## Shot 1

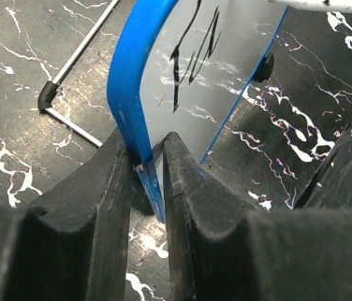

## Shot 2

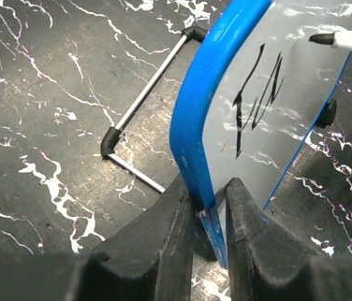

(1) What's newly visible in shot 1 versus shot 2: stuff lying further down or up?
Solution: down
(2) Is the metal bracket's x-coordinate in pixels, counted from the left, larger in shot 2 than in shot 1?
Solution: yes
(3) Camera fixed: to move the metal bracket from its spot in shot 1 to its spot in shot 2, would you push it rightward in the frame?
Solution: yes
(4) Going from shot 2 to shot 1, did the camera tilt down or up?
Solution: down
